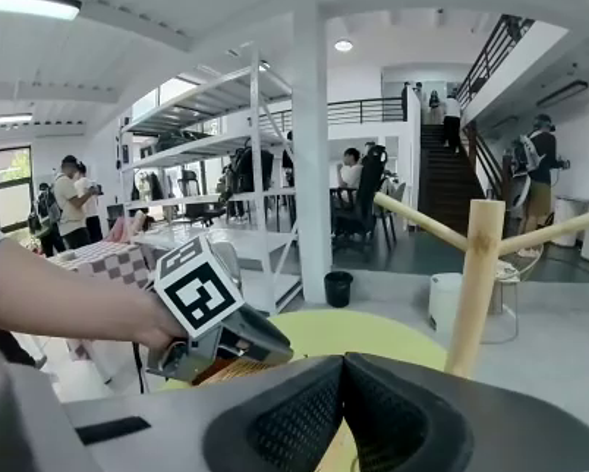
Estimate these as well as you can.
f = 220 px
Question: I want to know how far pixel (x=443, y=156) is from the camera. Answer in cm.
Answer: 426.4 cm

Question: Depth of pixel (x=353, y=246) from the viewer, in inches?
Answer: 89.3 in

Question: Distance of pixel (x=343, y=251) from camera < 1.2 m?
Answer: no

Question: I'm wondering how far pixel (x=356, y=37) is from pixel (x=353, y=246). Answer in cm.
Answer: 609.1 cm

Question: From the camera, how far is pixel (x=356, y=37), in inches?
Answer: 185.0 in

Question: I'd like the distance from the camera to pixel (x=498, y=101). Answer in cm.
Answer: 239.4 cm

